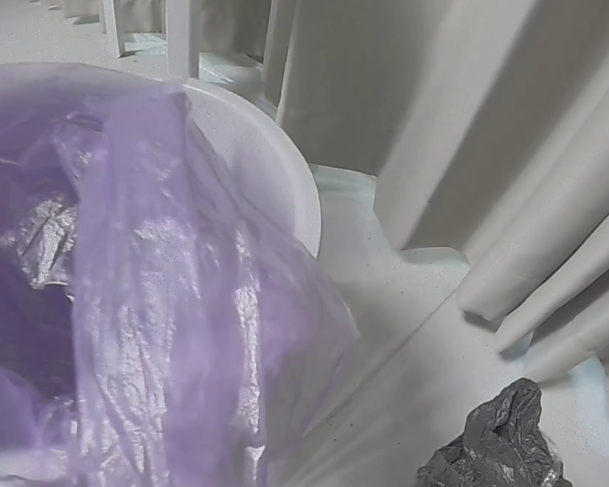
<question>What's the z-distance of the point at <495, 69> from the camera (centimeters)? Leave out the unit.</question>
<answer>29.3</answer>
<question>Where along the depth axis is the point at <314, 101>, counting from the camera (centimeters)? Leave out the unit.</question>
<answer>48.1</answer>
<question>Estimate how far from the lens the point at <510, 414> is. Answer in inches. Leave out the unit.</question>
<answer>7.9</answer>
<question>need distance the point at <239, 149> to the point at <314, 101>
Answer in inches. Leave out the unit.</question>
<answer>12.1</answer>
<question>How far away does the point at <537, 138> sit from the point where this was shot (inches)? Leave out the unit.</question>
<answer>13.9</answer>
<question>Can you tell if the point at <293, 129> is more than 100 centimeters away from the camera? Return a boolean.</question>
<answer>false</answer>
